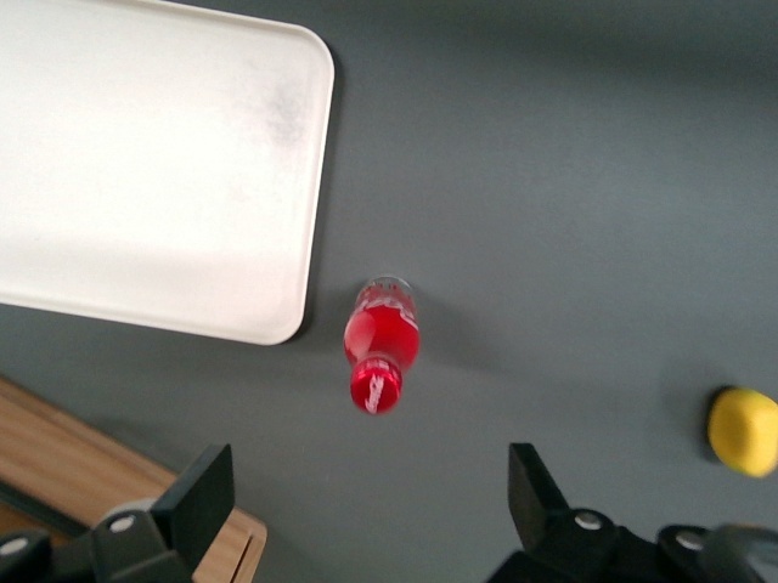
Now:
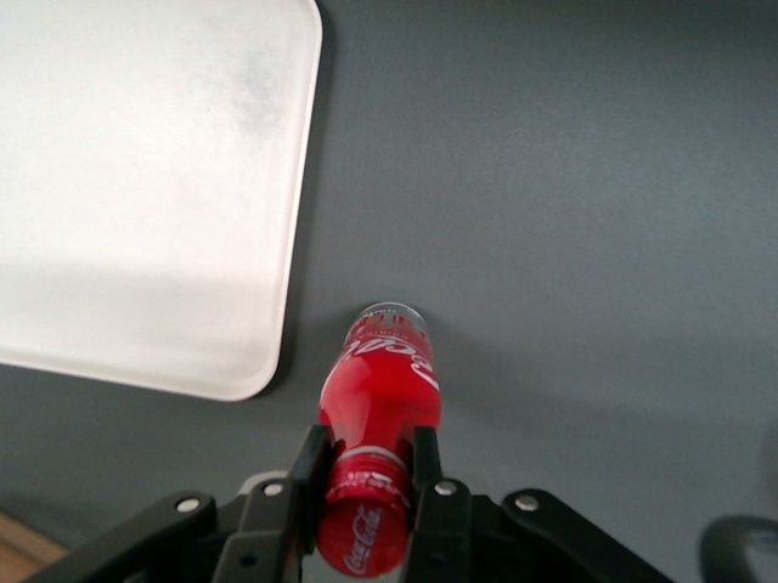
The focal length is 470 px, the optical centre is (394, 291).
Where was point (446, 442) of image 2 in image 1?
[428, 375]
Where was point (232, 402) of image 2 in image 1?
[270, 346]
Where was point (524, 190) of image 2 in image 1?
[485, 187]
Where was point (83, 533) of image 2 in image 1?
[157, 445]
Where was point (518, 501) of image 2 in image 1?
on the gripper
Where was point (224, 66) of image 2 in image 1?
[260, 95]
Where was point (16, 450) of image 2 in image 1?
[107, 383]
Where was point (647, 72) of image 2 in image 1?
[576, 99]
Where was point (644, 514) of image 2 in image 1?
[575, 428]
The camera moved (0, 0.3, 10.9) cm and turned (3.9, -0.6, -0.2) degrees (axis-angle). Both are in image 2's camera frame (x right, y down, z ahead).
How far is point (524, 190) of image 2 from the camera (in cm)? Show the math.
In image 1: (485, 187)
Lens distortion: small
Without the rotation = (485, 187) rotated by (-3.9, 0.6, 0.2) degrees = (489, 220)
Parallax in x = 489 − 524 = -35 px
Pixels from centre = 489 − 394 = 95 px
Depth = (focal length × move right − pixels from centre × move ahead) ÷ parallax = (470 × 0 − 95 × 10.9) ÷ (-35) = (0 − 1035.5) ÷ (-35) = -1035.5 ÷ (-35) = 29.6 cm
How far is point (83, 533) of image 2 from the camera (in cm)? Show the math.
In image 1: (157, 445)
Lens distortion: small
Without the rotation = (157, 445) rotated by (-3.9, 0.6, 0.2) degrees = (157, 480)
Parallax in x = 157 − 83 = 74 px
Pixels from centre = 157 − 394 = -237 px
Depth = (focal length × move right − pixels from centre × move ahead) ÷ parallax = (470 × 0 − (-237) × 10.9) ÷ 74 = (0 − (-2583.3)) ÷ 74 = 2583.3 ÷ 74 = 34.9 cm
